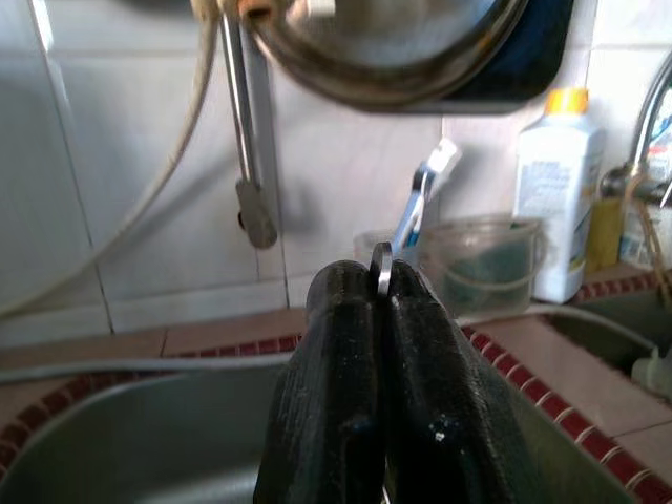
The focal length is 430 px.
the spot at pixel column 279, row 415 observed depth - 62 mm.
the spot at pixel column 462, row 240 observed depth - 411 mm.
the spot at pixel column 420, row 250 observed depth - 446 mm.
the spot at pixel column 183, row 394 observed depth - 393 mm.
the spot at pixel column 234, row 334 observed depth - 441 mm.
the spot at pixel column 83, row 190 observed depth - 400 mm.
